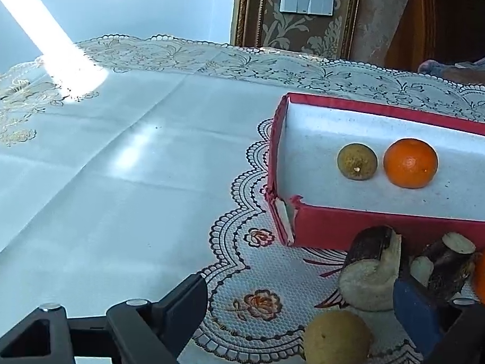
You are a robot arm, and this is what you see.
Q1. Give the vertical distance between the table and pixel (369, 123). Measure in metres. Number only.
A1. 0.016

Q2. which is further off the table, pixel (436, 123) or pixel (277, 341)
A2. pixel (436, 123)

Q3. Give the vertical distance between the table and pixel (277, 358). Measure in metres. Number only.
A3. 0.000

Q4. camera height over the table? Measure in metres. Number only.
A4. 0.145

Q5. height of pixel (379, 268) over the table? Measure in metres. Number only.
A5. 0.025

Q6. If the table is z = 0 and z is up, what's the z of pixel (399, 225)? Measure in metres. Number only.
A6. 0.028

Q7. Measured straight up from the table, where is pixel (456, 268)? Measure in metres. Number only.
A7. 0.029

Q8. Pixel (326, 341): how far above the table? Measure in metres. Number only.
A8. 0.019

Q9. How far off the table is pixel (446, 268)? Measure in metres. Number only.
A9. 0.029

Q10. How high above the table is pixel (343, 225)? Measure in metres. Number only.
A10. 0.024

